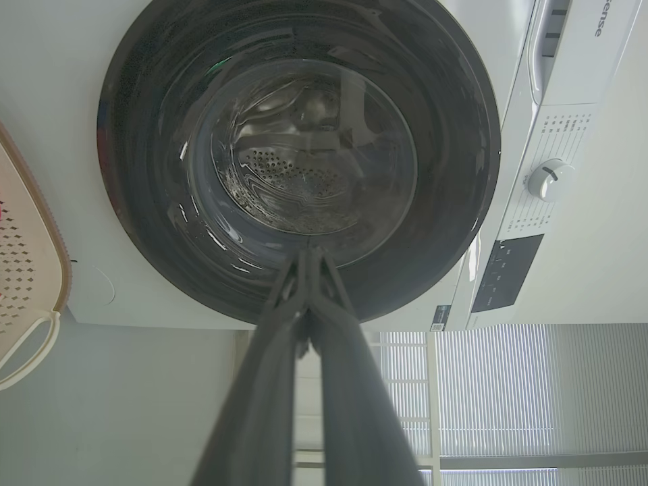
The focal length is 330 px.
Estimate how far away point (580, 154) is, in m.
0.435
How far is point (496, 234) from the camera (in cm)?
49.7
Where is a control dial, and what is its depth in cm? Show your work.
Position in the image: (551, 179)
Edges: (541, 198), (561, 160)
Size in pixels = sqrt((561 - 541)**2 + (198 - 160)**2) = 43 px
Real size ~ 5.6 cm
Distance = focal length * real size / size in pixels = 330 * 5.6 / 43 = 43.0 cm
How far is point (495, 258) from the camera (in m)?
0.523
